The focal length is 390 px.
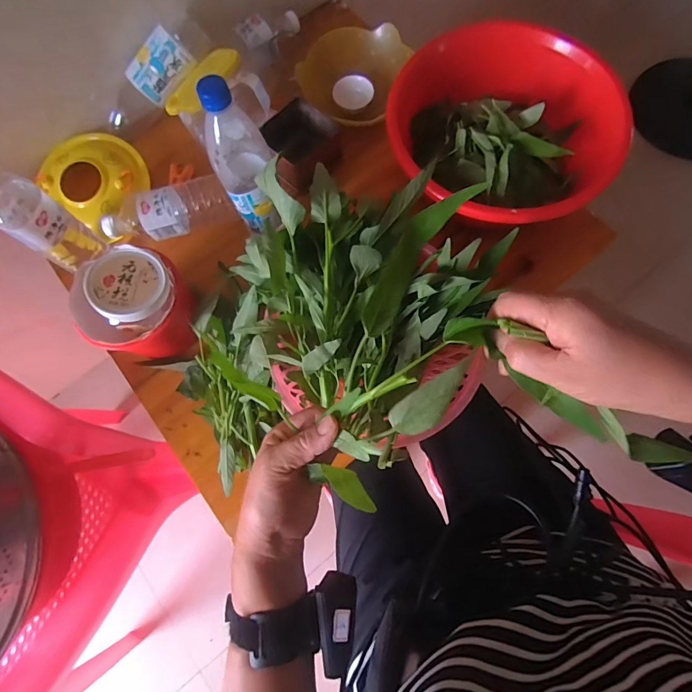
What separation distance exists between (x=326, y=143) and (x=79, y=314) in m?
0.430

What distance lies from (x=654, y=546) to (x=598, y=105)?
0.557m

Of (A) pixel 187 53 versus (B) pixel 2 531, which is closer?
(B) pixel 2 531

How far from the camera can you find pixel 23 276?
92.8 cm

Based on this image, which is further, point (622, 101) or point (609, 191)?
point (609, 191)

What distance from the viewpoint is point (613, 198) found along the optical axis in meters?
1.632

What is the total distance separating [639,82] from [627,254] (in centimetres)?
65.7

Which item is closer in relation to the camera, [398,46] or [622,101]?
[622,101]

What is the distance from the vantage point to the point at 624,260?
1736 millimetres

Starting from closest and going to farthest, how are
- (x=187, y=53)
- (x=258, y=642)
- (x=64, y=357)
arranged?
(x=258, y=642) < (x=187, y=53) < (x=64, y=357)

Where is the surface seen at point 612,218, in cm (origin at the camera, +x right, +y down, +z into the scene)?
(114.6, -55.0, 167.9)

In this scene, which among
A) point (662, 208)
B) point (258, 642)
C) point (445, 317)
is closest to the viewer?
point (258, 642)

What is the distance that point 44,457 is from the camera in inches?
21.82

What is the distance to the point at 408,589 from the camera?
0.394 m

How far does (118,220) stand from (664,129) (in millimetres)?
1783

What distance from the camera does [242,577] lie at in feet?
1.025

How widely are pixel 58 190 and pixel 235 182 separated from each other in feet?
1.079

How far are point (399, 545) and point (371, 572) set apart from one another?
4.5 centimetres

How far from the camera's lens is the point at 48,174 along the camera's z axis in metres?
0.586

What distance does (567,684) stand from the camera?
25.1cm

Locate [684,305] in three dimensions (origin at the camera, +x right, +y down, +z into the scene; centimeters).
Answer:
(145.1, -17.4, 167.2)

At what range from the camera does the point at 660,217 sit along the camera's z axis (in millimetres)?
1560

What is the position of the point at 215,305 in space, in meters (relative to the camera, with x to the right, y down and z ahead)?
(-0.172, -0.053, 0.514)
